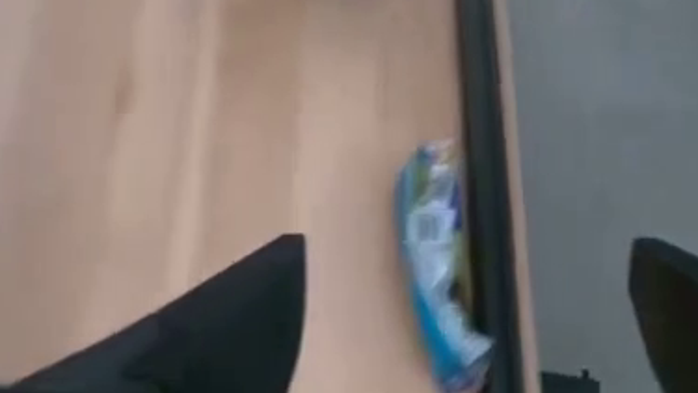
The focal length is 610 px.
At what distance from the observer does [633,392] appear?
117.8 cm

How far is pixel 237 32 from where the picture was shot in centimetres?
35.7

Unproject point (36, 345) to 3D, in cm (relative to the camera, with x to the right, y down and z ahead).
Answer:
(-13.8, 6.6, 28.4)

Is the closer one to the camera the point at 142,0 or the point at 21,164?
the point at 21,164

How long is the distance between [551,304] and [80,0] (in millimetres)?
1078

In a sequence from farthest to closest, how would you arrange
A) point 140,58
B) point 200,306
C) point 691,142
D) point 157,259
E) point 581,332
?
point 691,142
point 581,332
point 140,58
point 157,259
point 200,306

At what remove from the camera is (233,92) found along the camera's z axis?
344mm

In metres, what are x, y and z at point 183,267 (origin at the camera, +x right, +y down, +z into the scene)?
(-0.080, 0.034, 0.307)

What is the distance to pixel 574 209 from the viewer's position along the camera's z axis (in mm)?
1286

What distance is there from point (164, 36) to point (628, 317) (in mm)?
1175

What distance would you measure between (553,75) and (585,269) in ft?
1.545

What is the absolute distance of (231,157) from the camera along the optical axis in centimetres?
33.1

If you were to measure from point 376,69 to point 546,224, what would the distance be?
990mm

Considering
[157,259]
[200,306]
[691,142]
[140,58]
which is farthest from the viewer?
[691,142]

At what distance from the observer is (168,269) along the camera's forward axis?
0.306m

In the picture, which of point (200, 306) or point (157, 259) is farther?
point (157, 259)

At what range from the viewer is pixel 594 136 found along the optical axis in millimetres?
1362

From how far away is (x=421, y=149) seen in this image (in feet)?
1.086

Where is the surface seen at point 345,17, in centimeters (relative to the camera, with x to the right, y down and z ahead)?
(-0.2, -11.1, 37.5)

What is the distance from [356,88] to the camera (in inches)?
14.15

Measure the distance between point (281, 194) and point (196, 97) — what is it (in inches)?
2.81

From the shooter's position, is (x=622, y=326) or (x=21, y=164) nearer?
(x=21, y=164)

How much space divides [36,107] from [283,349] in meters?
0.276
